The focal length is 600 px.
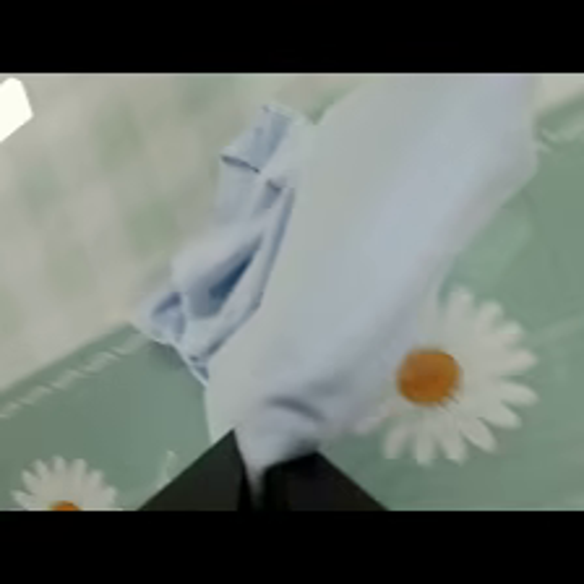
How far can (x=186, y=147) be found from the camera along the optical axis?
1.437 feet

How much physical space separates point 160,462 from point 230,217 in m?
0.196

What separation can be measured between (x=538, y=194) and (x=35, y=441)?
42.3 cm

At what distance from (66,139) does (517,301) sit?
35.7cm

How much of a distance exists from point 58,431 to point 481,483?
1.075 ft

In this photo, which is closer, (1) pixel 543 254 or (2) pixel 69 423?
(1) pixel 543 254

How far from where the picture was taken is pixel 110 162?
464 mm

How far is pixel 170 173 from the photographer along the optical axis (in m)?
0.444

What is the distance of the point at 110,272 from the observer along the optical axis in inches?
18.44

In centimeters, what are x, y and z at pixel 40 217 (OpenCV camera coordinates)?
(-17.5, -8.9, 49.2)

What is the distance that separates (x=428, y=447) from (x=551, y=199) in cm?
16.7

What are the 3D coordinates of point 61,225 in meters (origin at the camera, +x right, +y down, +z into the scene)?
(-0.156, -0.081, 0.485)

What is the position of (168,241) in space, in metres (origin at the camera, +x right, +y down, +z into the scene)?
(-0.064, -0.063, 0.448)

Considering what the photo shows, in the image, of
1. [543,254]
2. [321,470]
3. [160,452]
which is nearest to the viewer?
[321,470]

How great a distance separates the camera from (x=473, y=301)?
365mm

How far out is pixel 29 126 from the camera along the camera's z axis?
493 mm

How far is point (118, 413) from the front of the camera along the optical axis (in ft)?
1.551

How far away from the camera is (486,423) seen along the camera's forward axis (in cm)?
36.9

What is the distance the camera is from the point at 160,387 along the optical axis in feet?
1.501

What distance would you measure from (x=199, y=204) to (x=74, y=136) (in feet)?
0.415

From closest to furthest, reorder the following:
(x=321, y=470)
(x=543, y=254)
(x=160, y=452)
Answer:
(x=321, y=470) < (x=543, y=254) < (x=160, y=452)

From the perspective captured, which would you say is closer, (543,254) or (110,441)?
(543,254)

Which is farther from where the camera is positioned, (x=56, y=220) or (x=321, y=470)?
(x=56, y=220)
